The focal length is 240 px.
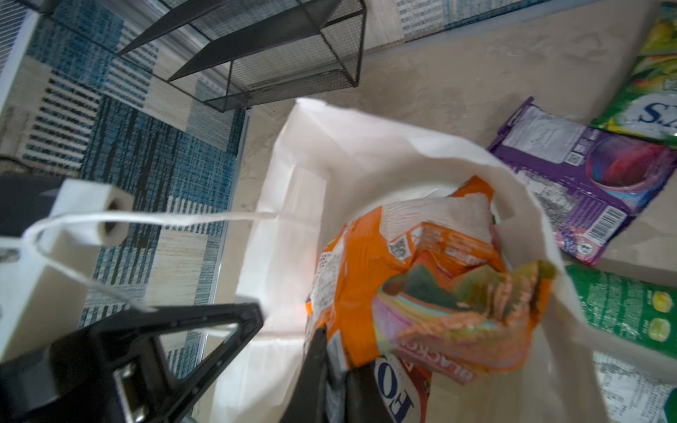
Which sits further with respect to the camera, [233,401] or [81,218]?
[233,401]

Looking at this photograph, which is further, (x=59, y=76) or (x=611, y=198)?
(x=59, y=76)

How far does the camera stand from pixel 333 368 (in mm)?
70

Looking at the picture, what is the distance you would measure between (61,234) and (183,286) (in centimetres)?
52.2

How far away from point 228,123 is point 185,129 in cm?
11.6

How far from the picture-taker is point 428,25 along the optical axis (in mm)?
404

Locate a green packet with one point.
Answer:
(622, 311)

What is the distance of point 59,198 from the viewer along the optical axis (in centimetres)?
12.1

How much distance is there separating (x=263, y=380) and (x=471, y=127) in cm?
37.1

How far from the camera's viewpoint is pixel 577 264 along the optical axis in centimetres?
24.9

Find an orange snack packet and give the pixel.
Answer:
[403, 256]

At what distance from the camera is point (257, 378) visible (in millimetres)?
154

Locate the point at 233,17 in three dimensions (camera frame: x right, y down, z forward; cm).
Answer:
(-18.2, -32.2, 42.7)

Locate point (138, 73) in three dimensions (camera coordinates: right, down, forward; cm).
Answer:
(-38.8, -25.1, 47.0)

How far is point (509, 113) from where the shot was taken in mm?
319

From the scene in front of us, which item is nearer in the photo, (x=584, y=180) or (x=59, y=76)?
(x=584, y=180)

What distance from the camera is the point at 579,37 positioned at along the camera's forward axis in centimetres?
29.8

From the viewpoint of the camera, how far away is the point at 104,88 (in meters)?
0.427

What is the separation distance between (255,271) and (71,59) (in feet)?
1.716
